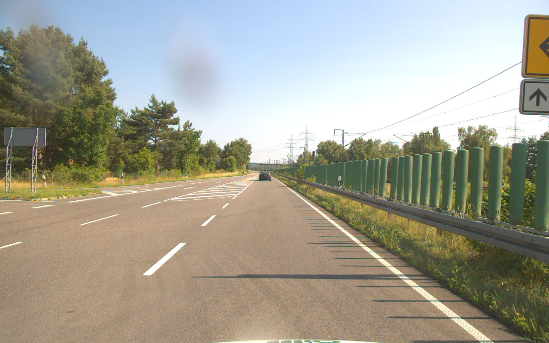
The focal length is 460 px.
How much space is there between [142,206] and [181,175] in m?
56.4

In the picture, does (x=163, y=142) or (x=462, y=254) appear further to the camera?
(x=163, y=142)

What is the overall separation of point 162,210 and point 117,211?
1.60 metres

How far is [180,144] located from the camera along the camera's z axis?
71486 mm

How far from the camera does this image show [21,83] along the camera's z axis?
41.0m

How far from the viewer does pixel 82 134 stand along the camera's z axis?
134 feet

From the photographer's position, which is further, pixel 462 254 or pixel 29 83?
pixel 29 83

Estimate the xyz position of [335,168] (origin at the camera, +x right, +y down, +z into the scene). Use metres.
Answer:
(3.06, -0.01, 24.85)

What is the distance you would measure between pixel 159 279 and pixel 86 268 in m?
1.46

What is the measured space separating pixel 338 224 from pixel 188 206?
791cm

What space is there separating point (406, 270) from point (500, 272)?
1344 millimetres

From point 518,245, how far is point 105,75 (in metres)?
53.5

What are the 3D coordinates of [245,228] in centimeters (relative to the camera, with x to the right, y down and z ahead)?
(-88, 150, 1219)

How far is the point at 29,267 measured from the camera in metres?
7.31

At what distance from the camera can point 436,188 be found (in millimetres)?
10404

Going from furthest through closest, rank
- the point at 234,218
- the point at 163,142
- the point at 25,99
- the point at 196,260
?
the point at 163,142 → the point at 25,99 → the point at 234,218 → the point at 196,260

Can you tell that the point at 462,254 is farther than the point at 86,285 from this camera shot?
Yes

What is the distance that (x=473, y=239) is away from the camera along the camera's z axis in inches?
315

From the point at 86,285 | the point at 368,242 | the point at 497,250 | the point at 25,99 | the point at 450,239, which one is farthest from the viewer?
the point at 25,99

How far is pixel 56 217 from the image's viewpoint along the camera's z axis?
14.8m

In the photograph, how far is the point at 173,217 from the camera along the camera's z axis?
1499 centimetres

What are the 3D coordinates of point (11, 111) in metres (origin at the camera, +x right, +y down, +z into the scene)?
(-27.26, -5.60, 47.05)

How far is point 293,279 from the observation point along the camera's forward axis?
6.65m
